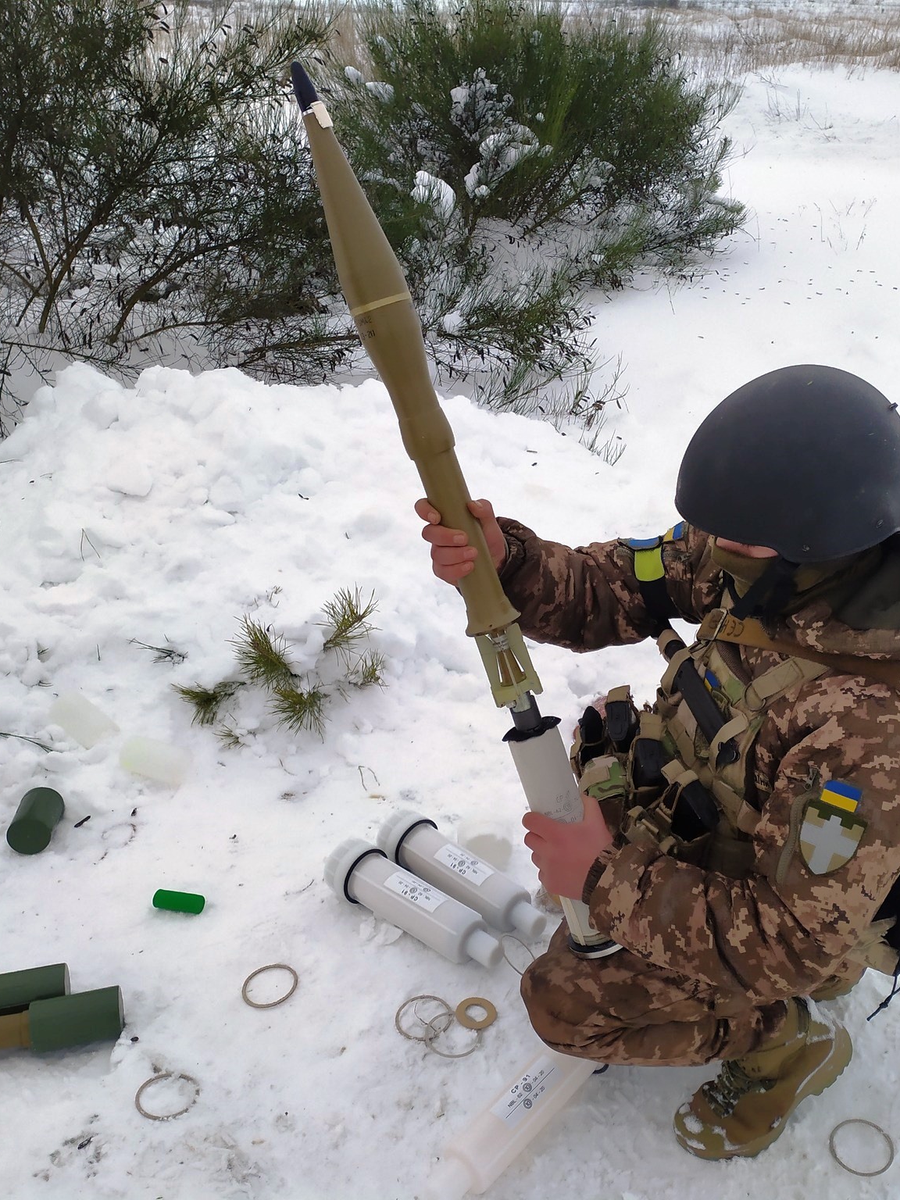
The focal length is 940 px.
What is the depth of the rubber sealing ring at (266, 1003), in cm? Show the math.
Endpoints: (241, 986), (298, 986)
Actual size ≈ 15.2 cm
Apparent size = 298 - 241 = 57 px
Depth = focal length * actual size / apparent size = 940 * 15.2 / 57 = 250.7 cm
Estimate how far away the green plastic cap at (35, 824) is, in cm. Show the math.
Endpoints: (50, 788), (20, 853)
Actual size ≈ 21.0 cm
Apparent size = sqrt((50 - 20)^2 + (853 - 788)^2) = 72 px
Depth = focal length * actual size / apparent size = 940 * 21.0 / 72 = 274.2 cm
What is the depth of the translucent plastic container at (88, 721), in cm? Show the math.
Endpoints: (56, 697), (106, 739)
Actual size ≈ 20.9 cm
Apparent size = sqrt((106 - 56)^2 + (739 - 697)^2) = 65 px
Depth = focal length * actual size / apparent size = 940 * 20.9 / 65 = 302.2 cm
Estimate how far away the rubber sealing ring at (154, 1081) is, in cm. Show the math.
Endpoints: (135, 1095), (199, 1095)
Actual size ≈ 15.0 cm
Apparent size = 199 - 135 = 64 px
Depth = focal length * actual size / apparent size = 940 * 15.0 / 64 = 220.3 cm
